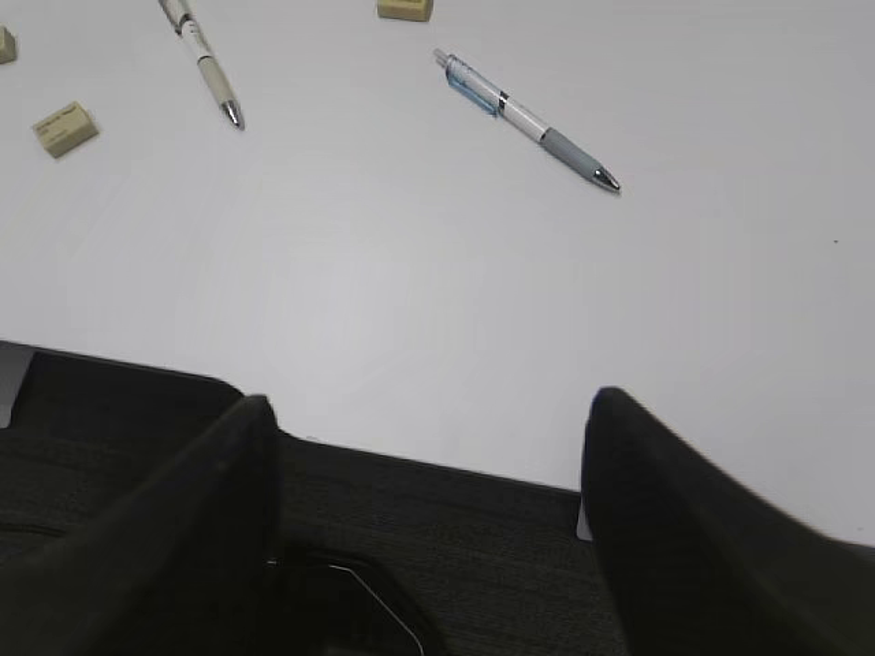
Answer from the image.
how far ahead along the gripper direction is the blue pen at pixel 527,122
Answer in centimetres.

~31.2 cm

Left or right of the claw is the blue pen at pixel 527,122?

right

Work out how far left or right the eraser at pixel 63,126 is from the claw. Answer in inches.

8.7 in left

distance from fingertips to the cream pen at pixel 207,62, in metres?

~0.385 m

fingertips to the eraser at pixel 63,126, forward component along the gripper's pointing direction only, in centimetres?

~33.2 cm

